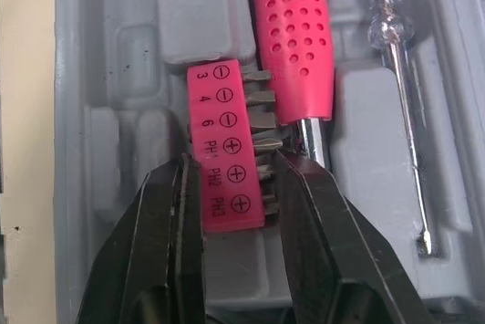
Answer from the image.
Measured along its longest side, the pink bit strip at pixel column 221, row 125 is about 4.7 cm.
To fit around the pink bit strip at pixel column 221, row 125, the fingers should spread 1.6 cm.
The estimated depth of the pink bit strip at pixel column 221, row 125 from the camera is 9.7 cm.
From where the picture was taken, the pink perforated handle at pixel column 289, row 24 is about 10.3 cm away.
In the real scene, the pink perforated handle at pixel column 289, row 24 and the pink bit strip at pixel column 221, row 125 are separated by 3.6 cm, point to point.
